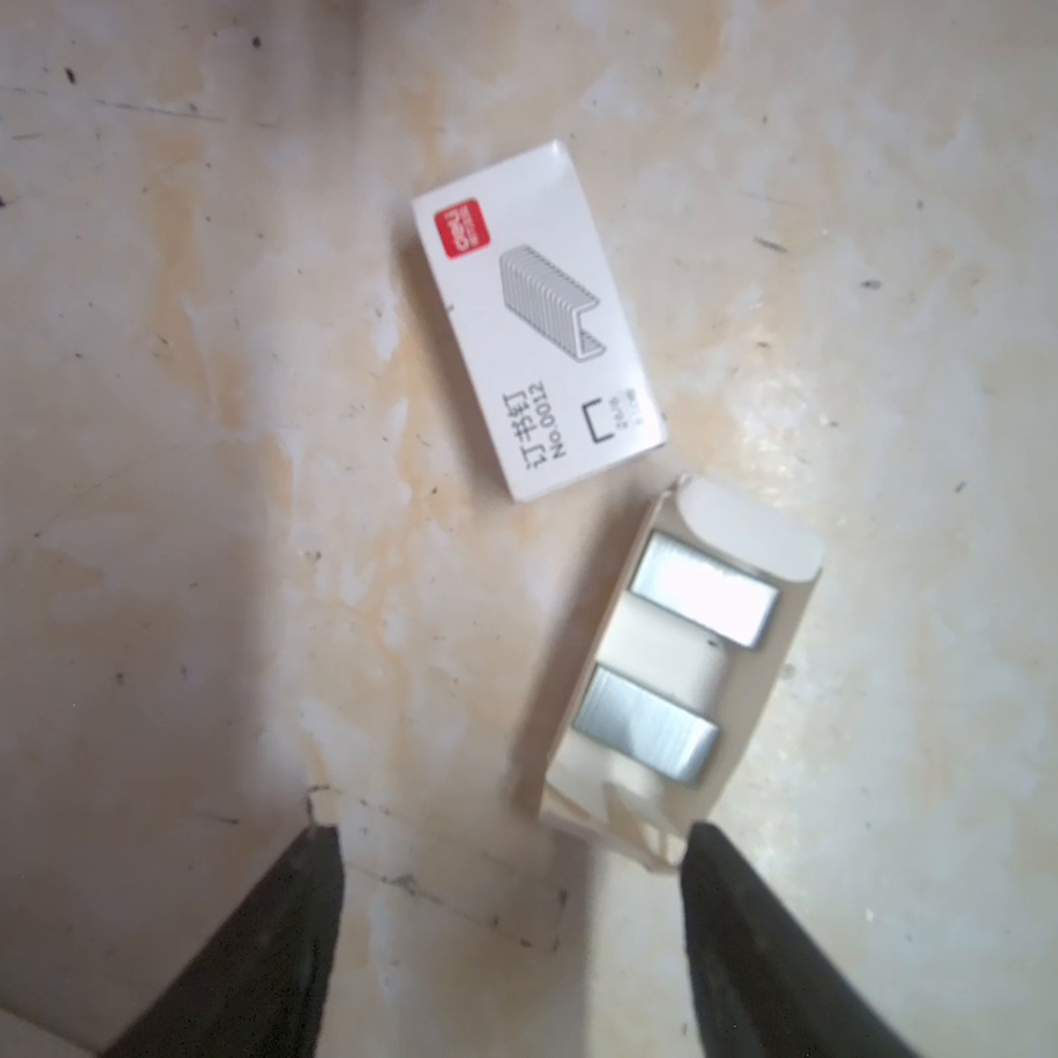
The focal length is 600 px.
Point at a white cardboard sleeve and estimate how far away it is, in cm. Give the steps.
Pixel: (506, 229)
Edge pixels: (485, 170), (593, 473)
Size in the image = √((593 - 485)² + (473 - 170)²) = 322 px
Real size ≈ 5.4 cm
Distance = focal length × real size / size in the image = 600 × 5.4 / 322 = 10.1 cm
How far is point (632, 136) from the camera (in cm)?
12.3
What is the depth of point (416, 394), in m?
0.12
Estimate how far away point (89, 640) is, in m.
0.12
